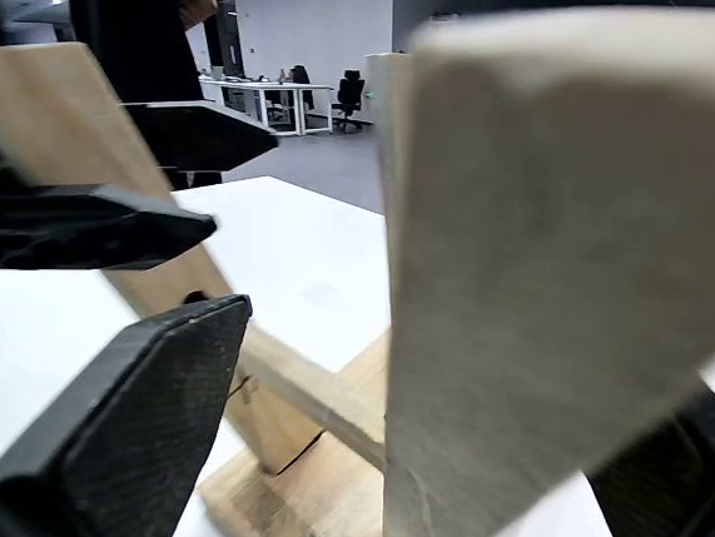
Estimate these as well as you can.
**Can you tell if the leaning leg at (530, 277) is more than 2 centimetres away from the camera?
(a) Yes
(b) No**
a

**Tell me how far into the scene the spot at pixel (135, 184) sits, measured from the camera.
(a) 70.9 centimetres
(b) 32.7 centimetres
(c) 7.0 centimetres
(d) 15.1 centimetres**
d

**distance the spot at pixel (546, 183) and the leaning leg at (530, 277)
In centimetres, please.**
1.4 centimetres

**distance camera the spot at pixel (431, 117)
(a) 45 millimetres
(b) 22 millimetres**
a

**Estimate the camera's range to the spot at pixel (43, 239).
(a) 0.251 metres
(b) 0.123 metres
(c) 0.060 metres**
b

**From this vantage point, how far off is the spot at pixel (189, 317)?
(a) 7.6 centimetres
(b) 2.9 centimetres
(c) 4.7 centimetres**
a

